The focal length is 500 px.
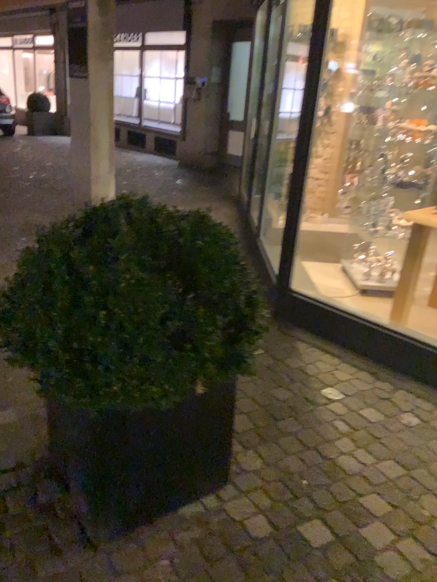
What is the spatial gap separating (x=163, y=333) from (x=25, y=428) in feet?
3.35

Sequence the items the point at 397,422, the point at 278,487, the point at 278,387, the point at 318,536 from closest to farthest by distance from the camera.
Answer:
the point at 318,536
the point at 278,487
the point at 397,422
the point at 278,387

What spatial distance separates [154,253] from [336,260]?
129 inches

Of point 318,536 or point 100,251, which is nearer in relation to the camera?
point 100,251

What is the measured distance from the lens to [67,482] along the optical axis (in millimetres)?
1745

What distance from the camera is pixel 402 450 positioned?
6.81 ft

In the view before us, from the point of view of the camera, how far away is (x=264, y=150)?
4038mm

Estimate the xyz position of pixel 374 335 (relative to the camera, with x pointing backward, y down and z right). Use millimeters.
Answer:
(-2730, 245, 855)

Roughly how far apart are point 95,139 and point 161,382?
3610 millimetres

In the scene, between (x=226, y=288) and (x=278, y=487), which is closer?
(x=226, y=288)

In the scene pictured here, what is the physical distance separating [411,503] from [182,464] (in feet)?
2.79

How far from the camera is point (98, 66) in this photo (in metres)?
4.19

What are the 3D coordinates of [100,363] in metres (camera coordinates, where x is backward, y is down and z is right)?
(-1.28, 0.19, -0.30)

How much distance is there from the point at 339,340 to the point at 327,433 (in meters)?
0.82

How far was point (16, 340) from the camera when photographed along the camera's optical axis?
1.39m

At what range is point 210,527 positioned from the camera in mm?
1643

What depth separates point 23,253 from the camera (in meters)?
1.47

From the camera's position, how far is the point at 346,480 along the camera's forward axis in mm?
1888

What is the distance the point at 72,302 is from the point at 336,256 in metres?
3.58

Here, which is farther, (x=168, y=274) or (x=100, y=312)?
(x=168, y=274)

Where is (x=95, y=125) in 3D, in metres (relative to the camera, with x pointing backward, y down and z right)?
(-4.36, -1.47, -1.08)

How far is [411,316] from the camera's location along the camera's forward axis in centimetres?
332

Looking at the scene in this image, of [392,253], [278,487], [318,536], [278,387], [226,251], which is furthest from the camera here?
[392,253]
